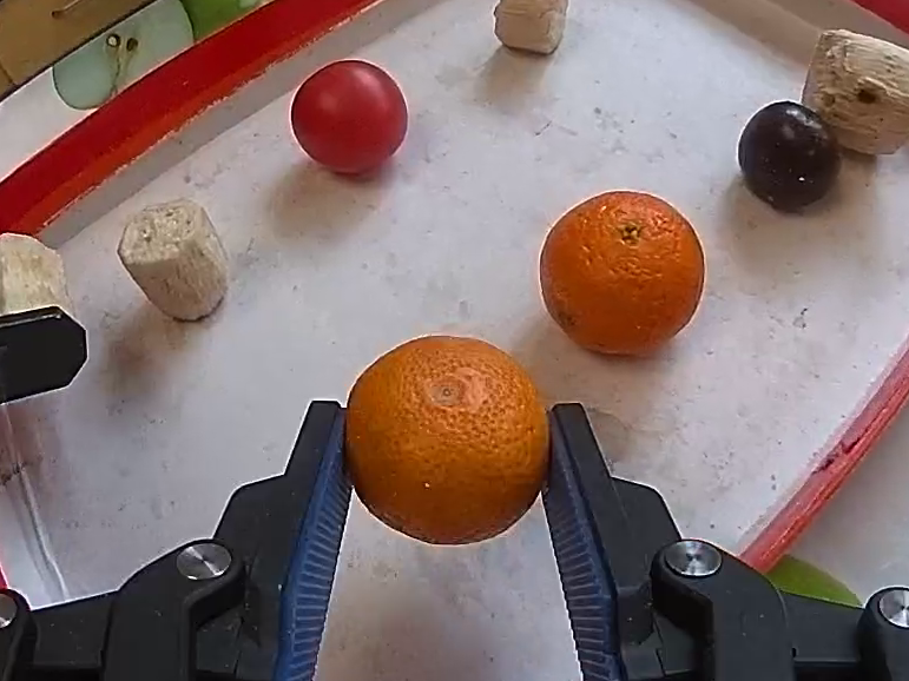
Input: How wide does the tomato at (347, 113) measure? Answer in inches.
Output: 1.2
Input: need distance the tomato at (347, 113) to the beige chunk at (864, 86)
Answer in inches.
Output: 5.4
